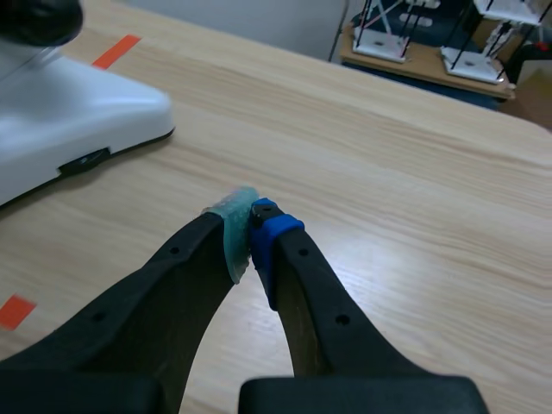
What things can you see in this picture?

Black gripper, wooden table, white device, orange tape, equipment in the background

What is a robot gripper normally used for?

Picking up and holding things

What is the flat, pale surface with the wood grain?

A table top

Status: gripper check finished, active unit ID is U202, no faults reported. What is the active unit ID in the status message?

U202

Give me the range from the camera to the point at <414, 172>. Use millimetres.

340 millimeters

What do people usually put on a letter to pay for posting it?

A postage stamp

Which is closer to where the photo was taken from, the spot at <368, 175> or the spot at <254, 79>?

the spot at <368, 175>

